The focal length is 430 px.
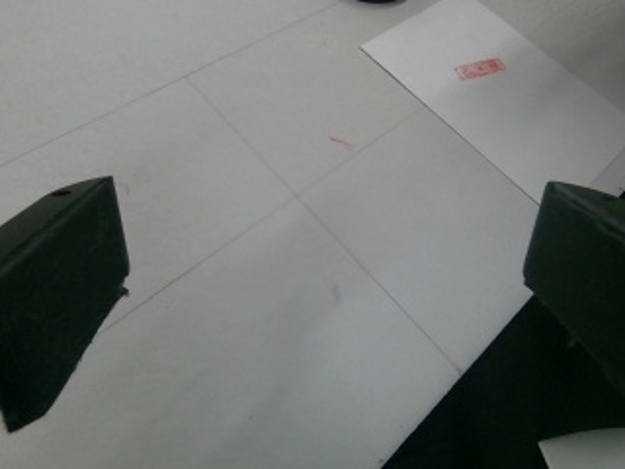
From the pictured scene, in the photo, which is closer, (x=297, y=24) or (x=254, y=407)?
(x=254, y=407)

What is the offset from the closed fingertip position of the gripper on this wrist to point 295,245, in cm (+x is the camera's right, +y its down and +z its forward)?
(-0.8, 0.9, 8.4)

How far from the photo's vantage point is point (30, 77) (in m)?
0.206

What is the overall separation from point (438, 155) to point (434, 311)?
0.087 metres

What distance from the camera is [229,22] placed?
247mm

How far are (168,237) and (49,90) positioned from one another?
0.333ft

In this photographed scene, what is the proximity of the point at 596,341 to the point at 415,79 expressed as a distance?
0.209 metres

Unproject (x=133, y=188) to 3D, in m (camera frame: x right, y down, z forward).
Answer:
(-0.081, -0.021, 0.190)

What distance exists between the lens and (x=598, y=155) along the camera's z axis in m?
0.250

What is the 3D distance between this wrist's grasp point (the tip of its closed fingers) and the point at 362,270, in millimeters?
89

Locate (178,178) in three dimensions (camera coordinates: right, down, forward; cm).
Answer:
(-6.3, -2.6, 19.6)

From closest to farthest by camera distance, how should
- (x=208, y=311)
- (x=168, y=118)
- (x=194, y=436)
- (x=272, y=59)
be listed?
(x=194, y=436)
(x=208, y=311)
(x=168, y=118)
(x=272, y=59)

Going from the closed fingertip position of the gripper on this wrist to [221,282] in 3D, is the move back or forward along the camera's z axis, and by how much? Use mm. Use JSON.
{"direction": "forward", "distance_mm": 70}

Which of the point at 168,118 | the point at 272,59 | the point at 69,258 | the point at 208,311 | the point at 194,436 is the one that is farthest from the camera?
the point at 272,59

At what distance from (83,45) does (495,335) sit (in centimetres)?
25.1

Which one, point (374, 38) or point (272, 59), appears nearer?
point (272, 59)

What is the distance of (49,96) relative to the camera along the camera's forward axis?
20.3 centimetres

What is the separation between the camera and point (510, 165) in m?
0.235

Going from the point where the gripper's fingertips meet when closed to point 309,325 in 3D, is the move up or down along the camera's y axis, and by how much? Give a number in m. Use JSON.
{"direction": "down", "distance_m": 0.042}

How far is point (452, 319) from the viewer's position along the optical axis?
7.46 inches

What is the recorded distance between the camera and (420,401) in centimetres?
17.2

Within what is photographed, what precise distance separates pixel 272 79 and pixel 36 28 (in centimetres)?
12.9

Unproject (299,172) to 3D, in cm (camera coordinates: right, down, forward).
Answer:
(-0.6, -3.0, 20.9)

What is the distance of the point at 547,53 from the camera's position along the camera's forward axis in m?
0.283

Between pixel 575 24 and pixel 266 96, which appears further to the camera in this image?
pixel 575 24

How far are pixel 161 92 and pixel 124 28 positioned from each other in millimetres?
51

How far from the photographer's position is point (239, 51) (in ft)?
0.780
